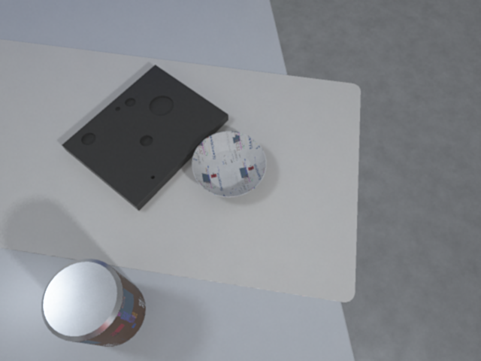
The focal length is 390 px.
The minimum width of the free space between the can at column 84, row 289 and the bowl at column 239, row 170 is 0.140 meters.
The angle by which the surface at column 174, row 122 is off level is 0 degrees.
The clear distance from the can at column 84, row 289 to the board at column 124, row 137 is 0.089 meters.
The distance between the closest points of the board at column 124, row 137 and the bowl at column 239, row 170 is 0.011 meters.
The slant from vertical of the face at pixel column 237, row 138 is 44 degrees.
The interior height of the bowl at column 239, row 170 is 0.018 meters.
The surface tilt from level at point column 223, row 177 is 0 degrees.
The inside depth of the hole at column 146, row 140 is 0.007 meters.
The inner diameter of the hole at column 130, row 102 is 0.016 meters.
